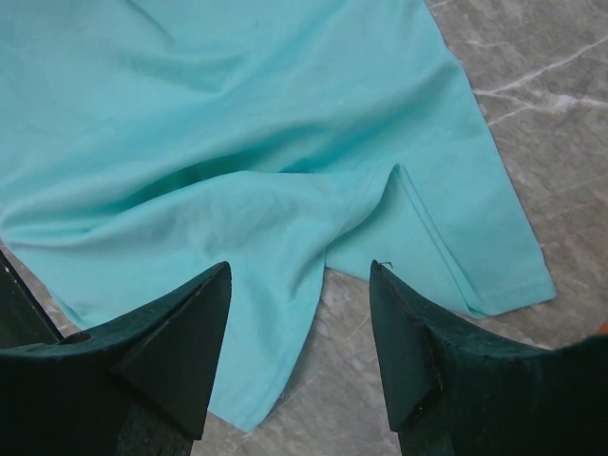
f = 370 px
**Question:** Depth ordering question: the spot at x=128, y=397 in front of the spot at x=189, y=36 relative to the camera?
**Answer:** yes

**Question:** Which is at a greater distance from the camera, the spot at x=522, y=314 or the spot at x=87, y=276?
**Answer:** spot at x=87, y=276

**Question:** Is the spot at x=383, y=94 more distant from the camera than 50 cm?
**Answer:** no

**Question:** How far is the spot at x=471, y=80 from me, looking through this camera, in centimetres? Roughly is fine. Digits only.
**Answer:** 28

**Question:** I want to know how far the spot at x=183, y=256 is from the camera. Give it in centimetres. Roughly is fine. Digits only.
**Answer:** 31

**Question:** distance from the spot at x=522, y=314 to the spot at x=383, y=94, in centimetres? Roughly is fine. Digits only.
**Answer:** 19

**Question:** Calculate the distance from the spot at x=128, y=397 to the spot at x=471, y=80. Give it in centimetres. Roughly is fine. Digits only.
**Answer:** 29

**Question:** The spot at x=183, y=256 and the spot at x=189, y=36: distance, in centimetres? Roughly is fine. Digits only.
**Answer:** 18

